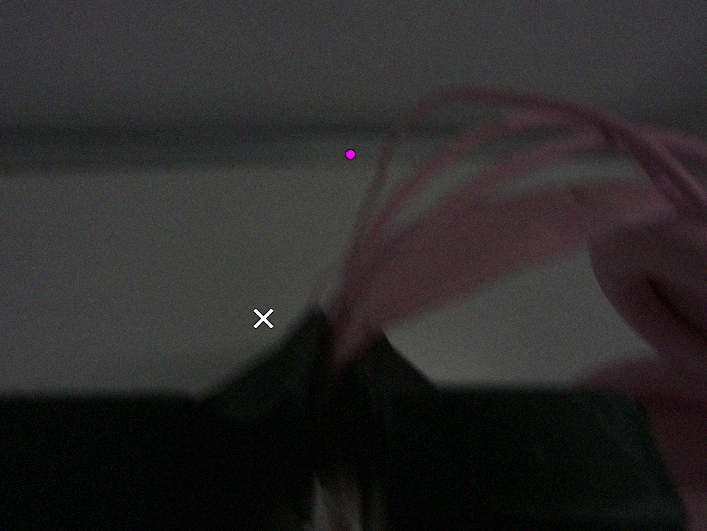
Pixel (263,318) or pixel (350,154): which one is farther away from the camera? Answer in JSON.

{"value": "pixel (350,154)"}

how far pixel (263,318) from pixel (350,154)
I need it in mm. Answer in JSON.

{"value_mm": 292}

